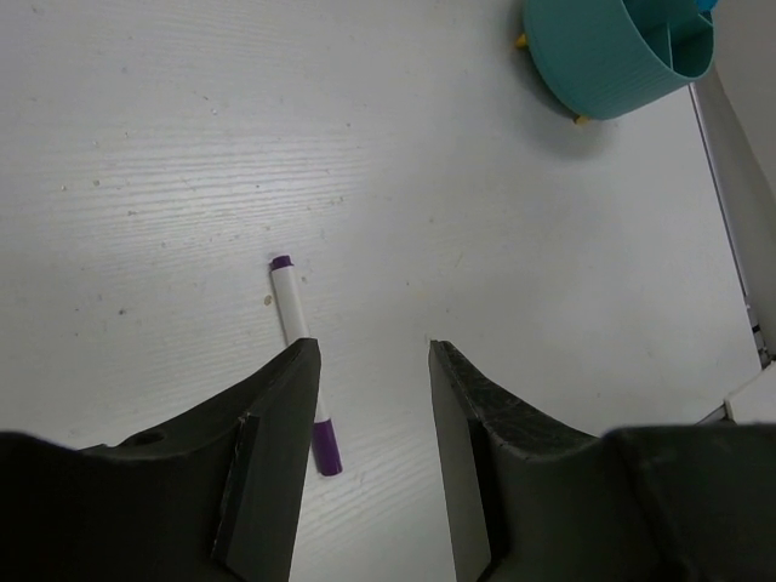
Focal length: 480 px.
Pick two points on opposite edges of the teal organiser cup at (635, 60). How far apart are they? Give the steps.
Real size: about 14.7 cm
Edge pixels: (534, 60), (712, 60)
Size in the image = 712 - 534 = 178 px
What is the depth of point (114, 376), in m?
0.21
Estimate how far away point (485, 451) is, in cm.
6.6
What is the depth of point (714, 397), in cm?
49.2
